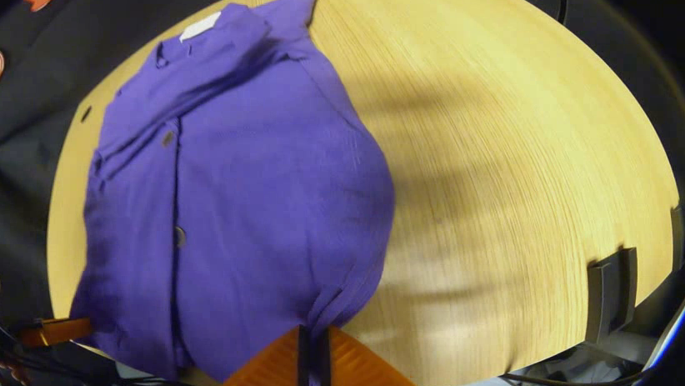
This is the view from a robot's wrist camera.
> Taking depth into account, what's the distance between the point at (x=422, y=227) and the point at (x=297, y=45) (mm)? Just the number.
245
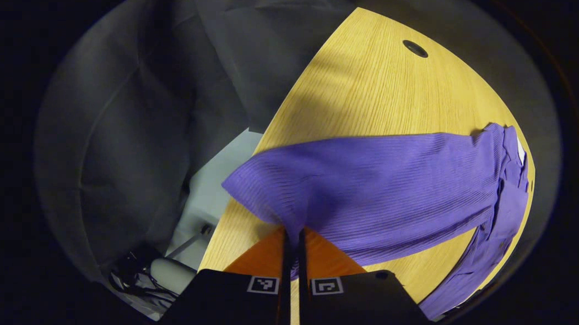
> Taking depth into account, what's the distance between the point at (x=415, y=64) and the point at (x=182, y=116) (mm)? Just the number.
636
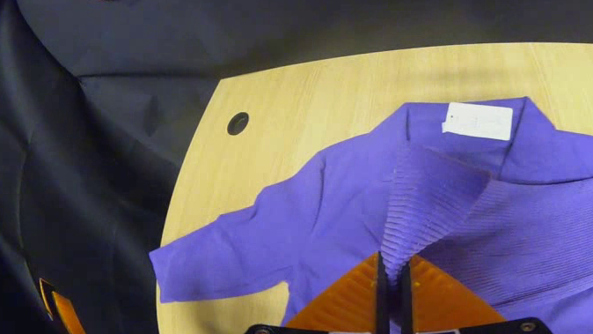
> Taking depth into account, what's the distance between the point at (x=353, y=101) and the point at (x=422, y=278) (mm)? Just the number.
367
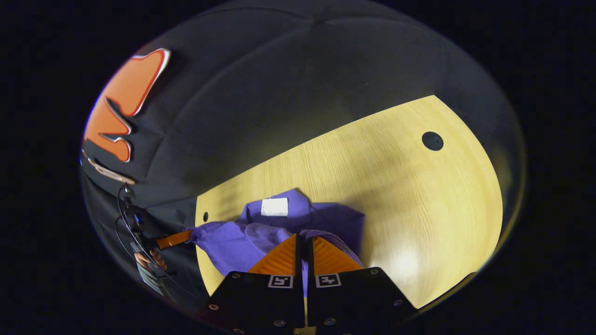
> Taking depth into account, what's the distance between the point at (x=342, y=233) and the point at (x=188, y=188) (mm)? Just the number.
604
